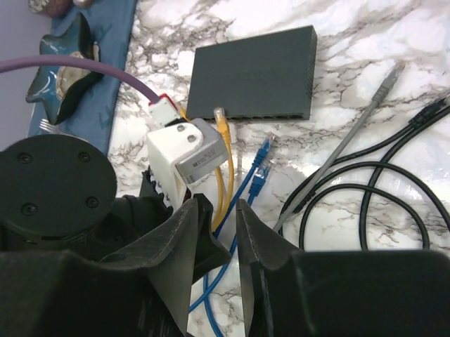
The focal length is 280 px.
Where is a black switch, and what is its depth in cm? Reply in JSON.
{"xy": [253, 74], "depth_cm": 32.3}
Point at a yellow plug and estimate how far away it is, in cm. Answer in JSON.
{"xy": [221, 121], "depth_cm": 32.9}
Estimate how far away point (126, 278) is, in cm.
4.8
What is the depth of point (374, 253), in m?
0.034
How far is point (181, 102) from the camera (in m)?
0.407
